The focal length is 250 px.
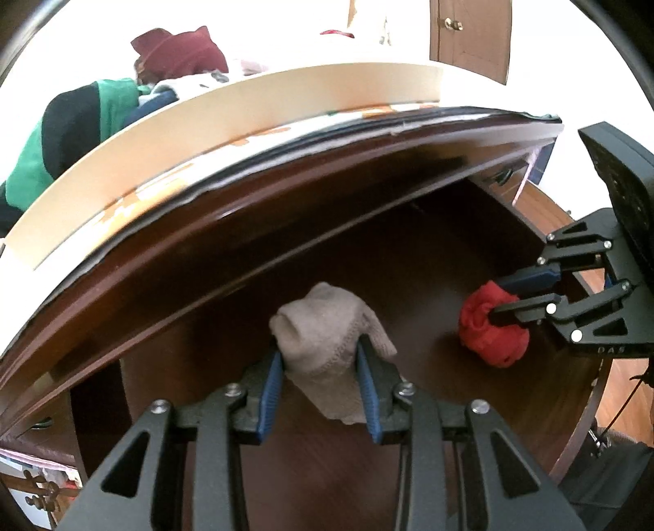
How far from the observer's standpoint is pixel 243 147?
0.09 metres

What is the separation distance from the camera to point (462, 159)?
0.13 metres

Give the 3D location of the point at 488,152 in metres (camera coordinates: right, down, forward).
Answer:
(0.132, -0.099, 0.142)

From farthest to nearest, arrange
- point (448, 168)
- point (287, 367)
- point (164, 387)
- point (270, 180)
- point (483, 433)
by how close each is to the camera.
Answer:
point (164, 387), point (448, 168), point (287, 367), point (270, 180), point (483, 433)

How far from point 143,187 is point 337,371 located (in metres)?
0.12

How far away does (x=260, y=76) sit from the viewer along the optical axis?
7.6 centimetres

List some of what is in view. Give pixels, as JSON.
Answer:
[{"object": "drawer floor", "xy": [429, 339]}]

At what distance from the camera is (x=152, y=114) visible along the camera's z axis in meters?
0.07

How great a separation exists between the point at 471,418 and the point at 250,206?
0.319 feet

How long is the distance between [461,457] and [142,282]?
122mm

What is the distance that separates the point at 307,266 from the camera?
0.23m

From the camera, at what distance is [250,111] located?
0.09m

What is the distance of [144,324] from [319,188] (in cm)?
9.6

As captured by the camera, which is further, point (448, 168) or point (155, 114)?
point (448, 168)

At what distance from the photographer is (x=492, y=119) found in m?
0.12

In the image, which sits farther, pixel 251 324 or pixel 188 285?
pixel 251 324

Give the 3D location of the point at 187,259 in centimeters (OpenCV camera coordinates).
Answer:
(-4.6, -0.7, 7.9)

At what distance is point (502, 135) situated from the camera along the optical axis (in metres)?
0.13
